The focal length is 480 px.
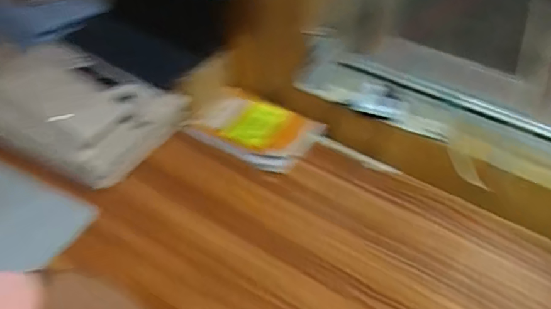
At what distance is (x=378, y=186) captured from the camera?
817mm

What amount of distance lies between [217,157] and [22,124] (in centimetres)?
31.1

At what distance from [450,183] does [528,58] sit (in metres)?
0.236

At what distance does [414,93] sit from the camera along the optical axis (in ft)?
2.631

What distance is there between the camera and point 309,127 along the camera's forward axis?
89.7 cm

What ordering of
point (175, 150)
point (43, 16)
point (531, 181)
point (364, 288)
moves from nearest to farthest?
1. point (364, 288)
2. point (531, 181)
3. point (175, 150)
4. point (43, 16)

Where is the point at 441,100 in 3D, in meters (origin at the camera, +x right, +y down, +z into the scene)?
(0.271, -0.088, 0.785)

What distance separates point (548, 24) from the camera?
62.1 centimetres

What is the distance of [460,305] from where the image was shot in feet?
2.155

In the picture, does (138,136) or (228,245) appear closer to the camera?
(228,245)

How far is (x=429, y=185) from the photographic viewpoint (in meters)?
0.813

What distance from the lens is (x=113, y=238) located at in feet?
2.367

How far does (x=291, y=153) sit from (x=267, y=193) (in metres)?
0.100

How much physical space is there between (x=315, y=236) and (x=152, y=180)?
278 millimetres

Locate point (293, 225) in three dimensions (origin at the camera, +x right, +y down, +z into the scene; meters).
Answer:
(0.028, 0.110, 0.747)

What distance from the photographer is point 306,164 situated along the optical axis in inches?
33.26

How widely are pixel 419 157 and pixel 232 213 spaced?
1.099ft

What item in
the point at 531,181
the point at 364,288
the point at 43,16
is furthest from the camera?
the point at 43,16

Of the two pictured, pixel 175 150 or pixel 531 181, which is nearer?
pixel 531 181

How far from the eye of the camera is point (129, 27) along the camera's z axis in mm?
946

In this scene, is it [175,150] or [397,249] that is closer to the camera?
[397,249]

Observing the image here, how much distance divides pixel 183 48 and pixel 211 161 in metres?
0.293

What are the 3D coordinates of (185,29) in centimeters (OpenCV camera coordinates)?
(-17.9, -24.8, 95.7)
